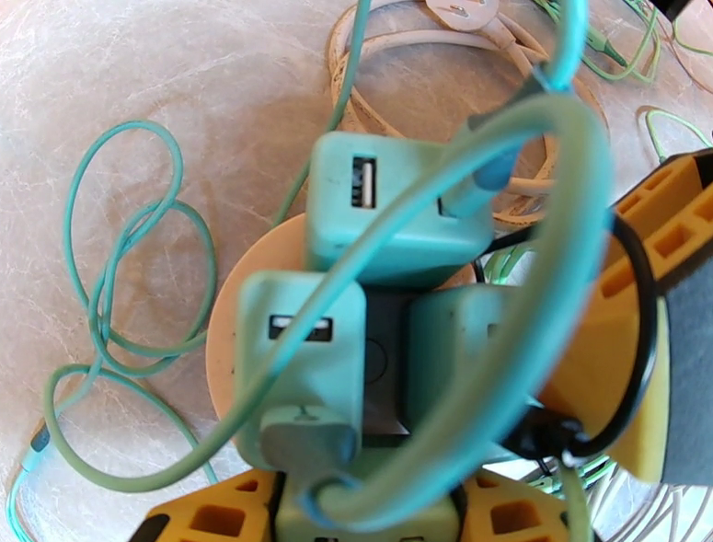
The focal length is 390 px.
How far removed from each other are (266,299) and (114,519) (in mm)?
166

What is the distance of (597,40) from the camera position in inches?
6.59

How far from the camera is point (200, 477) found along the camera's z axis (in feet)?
0.450

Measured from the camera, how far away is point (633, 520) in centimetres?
15.6

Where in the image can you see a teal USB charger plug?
[354,529]

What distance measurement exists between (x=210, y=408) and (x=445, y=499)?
108 millimetres

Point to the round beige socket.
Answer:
[226,303]

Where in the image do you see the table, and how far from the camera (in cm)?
[123,83], 14.8 cm

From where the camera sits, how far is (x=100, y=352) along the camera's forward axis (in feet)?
0.353

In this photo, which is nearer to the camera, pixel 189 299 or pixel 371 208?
pixel 371 208

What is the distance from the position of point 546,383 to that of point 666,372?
3.0 cm

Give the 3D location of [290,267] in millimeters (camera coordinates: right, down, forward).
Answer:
(-19, -1, 109)

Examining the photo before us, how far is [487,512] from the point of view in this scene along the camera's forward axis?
60mm

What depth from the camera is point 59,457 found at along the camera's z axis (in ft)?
0.424

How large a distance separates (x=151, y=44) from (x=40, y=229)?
0.108 metres

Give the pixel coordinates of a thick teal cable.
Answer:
(561, 268)

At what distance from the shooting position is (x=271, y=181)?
151 mm

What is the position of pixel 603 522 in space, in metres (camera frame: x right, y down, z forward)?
(0.149, 0.149, 0.154)

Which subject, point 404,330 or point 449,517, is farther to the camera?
point 404,330

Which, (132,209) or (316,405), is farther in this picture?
(132,209)

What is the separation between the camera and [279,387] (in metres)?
0.069
